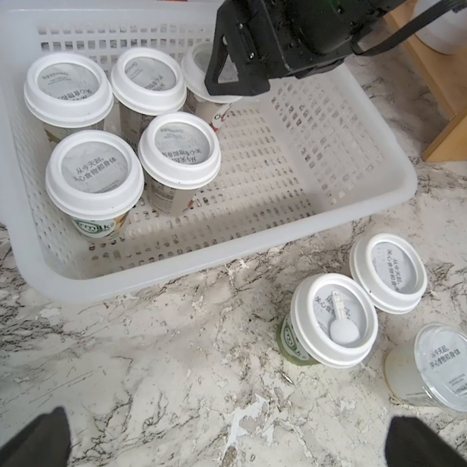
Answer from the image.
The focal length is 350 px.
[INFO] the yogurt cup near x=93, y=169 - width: 6.8 cm.
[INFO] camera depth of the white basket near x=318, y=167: 40.9 cm.
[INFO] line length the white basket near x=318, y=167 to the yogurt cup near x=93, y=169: 25.3 cm.
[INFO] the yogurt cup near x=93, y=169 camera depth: 26.2 cm.
